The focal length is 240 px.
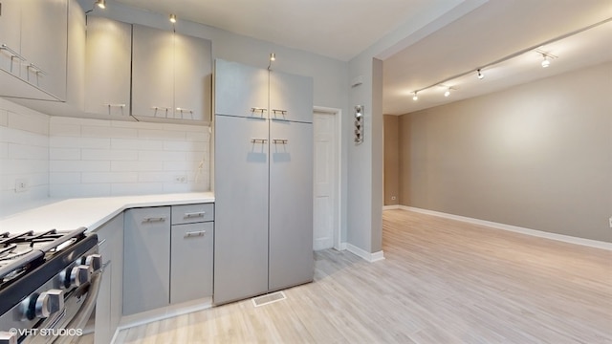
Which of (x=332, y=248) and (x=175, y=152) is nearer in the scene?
(x=175, y=152)

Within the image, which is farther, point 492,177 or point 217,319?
point 492,177

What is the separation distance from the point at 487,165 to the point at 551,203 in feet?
3.90

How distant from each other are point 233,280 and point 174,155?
1.37 m

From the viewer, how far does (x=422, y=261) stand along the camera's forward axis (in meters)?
3.09

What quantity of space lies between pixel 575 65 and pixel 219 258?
5.69 metres

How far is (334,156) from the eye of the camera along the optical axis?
346 centimetres

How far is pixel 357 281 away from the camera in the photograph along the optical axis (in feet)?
8.36

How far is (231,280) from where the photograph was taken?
2090mm

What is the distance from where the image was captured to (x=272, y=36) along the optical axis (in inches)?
109

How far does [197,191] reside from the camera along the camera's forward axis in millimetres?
2484

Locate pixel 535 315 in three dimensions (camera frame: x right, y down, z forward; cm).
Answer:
(190, 119, 195)

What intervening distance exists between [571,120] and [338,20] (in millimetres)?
4254

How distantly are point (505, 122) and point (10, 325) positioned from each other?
632 centimetres

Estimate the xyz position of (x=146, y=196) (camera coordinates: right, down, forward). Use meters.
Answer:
(-1.45, 0.22, 2.14)

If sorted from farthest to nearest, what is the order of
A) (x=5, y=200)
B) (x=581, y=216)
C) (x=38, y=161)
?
(x=581, y=216) → (x=38, y=161) → (x=5, y=200)

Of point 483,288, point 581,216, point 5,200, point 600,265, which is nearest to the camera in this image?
point 5,200

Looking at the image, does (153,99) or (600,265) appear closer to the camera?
(153,99)

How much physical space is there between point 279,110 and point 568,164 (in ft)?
16.0

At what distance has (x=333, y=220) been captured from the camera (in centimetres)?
351

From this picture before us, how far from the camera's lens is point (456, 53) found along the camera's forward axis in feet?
10.7

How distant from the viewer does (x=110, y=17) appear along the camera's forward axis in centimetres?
216

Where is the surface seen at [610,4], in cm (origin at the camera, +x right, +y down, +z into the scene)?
(292, -161, 225)
